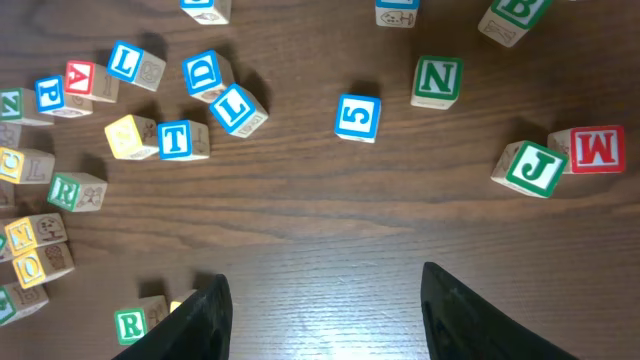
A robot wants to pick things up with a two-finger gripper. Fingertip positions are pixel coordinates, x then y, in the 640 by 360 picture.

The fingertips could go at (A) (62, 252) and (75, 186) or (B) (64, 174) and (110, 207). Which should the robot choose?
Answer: B

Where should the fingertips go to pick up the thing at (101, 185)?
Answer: [[79, 215], [96, 166]]

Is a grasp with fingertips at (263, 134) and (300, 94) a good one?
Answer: No

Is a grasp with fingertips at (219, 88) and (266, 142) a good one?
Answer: No

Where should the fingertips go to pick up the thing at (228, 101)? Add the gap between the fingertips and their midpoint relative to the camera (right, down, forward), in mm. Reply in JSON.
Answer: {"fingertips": [[222, 134], [267, 92]], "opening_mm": 54, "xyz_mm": [-62, -56, 280]}

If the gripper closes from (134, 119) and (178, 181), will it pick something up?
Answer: No

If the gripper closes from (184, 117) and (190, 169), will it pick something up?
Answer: Yes

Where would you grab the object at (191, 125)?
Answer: [[188, 114], [193, 172]]

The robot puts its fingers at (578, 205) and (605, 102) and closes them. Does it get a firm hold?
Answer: Yes

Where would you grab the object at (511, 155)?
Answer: [[533, 122], [557, 197]]

